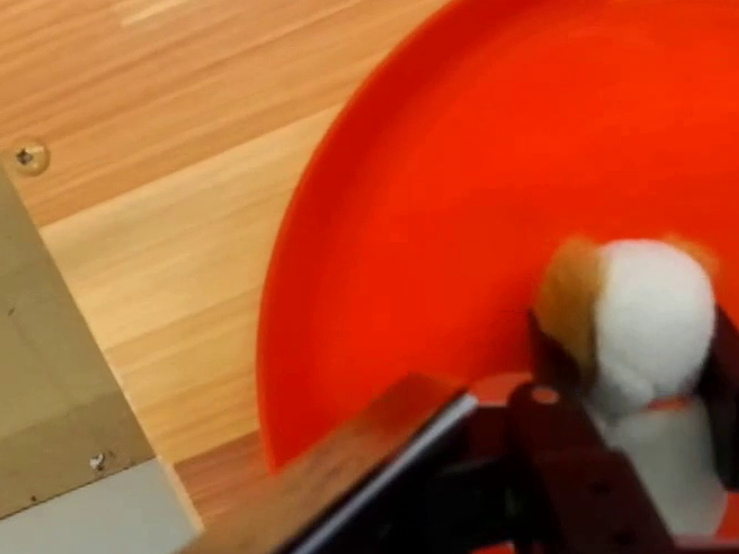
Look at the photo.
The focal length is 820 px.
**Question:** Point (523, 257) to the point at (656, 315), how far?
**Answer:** Around 46 mm

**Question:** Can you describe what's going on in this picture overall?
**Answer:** A dark gripper reaches in from the bottom and has its fingers around a small white and brown plush toy. The toy is over a round, bright red-orange dish that rests on a striped wooden surface. At the left edge there is a tan panel, with a screw in the wood beside it.

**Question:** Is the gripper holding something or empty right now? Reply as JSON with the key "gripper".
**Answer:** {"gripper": "holding something"}

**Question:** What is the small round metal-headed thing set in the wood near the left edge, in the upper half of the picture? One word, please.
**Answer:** Screw

